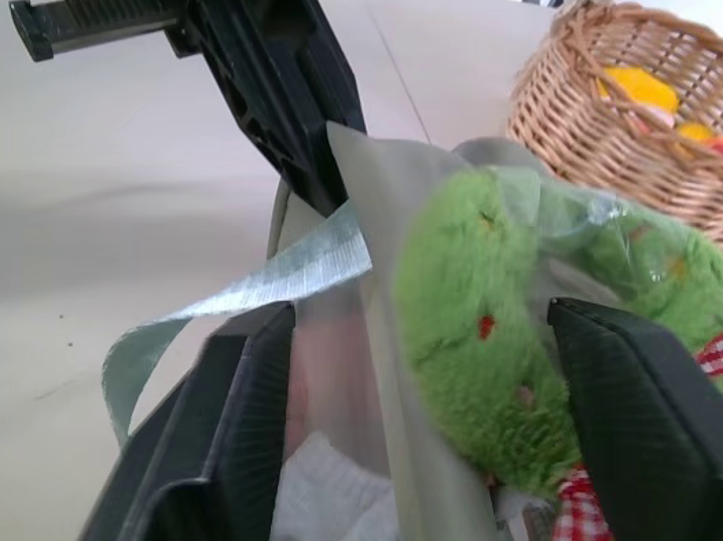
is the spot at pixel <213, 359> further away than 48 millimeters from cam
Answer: yes
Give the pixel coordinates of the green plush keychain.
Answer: <485, 332>
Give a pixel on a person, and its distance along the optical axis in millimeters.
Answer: I can't see the person here.
